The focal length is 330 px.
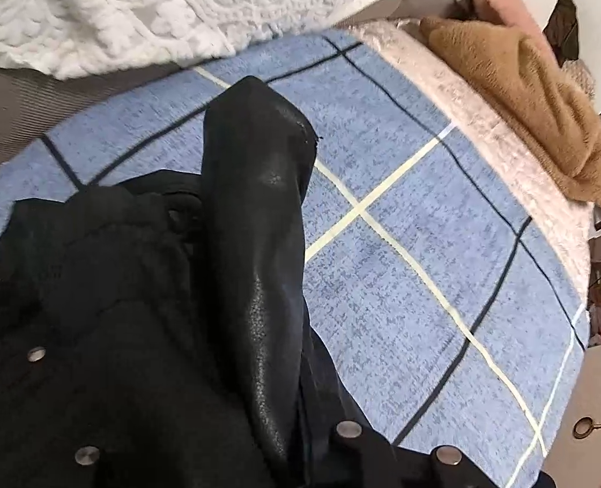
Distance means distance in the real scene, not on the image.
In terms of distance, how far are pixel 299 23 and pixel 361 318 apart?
1.138 ft

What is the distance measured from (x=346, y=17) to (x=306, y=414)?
0.484 metres

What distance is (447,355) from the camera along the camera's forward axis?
0.251 m

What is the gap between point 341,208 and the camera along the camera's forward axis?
0.271 m

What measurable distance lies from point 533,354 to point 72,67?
509mm

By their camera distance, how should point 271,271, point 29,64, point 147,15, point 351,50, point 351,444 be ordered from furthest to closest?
point 351,50 > point 147,15 > point 29,64 > point 271,271 > point 351,444

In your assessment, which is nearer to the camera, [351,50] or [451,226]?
[451,226]

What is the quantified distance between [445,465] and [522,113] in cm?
62.6

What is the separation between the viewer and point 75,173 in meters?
0.211

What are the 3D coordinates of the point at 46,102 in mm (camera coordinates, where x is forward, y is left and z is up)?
(199, 209, 129)

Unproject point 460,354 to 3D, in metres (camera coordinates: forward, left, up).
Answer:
(0.254, -0.144, -0.093)

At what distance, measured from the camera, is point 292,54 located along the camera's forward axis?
1.097ft

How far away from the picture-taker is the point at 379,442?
0.072 metres

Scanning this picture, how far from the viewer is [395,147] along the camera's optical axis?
31.9cm

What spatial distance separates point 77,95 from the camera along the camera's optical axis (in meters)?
0.216

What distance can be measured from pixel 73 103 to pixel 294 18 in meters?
0.262

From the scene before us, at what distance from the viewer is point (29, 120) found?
198mm

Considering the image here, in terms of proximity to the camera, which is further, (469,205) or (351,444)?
(469,205)

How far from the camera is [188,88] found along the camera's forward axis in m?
0.272

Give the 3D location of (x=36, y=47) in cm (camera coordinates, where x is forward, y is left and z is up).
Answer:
(15.5, 19.1, 16.0)

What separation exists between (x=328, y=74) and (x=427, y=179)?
158 millimetres

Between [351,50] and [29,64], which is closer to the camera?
[29,64]

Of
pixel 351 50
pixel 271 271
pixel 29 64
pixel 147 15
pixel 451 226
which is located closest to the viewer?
pixel 271 271
